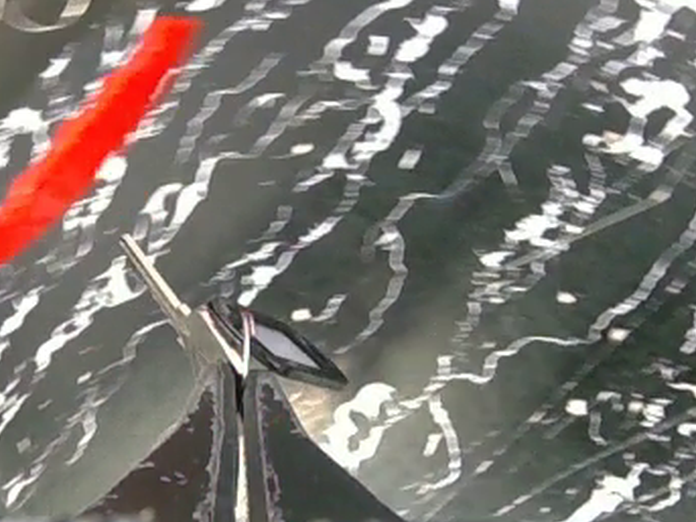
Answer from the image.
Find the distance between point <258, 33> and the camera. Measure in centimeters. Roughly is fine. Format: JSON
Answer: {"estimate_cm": 46}
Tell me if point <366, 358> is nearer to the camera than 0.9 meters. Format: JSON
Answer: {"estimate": true}
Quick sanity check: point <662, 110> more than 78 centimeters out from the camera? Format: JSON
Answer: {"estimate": false}
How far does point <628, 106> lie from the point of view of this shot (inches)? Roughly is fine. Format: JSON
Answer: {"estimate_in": 15}
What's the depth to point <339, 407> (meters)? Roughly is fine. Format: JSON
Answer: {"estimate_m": 0.39}
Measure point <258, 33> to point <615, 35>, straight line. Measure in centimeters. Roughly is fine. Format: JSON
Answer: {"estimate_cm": 19}
